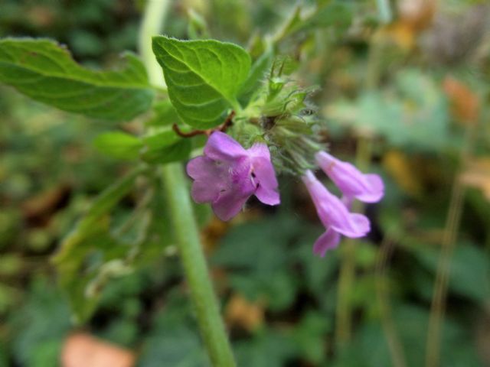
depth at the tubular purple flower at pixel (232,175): 10.5 centimetres
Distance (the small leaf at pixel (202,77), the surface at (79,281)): 8.1 centimetres
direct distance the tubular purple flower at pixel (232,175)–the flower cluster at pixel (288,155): 1.9 centimetres
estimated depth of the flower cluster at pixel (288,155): 12.2 centimetres
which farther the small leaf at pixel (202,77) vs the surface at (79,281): the surface at (79,281)
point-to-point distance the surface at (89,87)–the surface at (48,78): 0.7 centimetres
